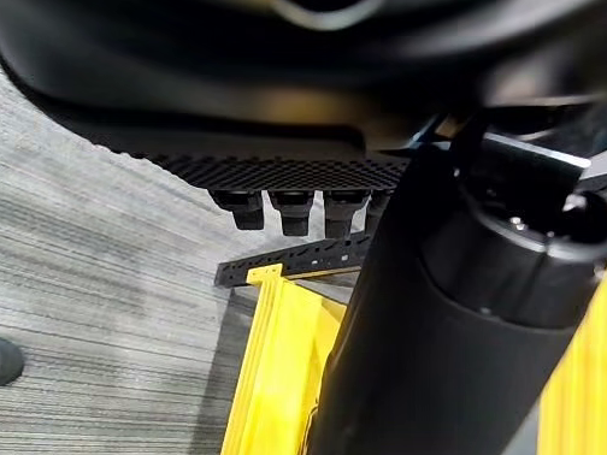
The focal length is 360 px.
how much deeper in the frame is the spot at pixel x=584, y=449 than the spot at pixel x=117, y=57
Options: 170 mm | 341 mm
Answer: 170 mm
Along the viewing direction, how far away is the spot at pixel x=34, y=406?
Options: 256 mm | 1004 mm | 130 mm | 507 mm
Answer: 507 mm
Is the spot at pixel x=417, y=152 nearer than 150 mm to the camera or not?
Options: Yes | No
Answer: Yes
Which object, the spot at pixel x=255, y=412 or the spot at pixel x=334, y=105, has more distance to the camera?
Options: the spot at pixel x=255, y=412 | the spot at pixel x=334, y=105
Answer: the spot at pixel x=255, y=412
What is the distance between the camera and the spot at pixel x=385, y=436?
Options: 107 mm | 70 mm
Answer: 70 mm
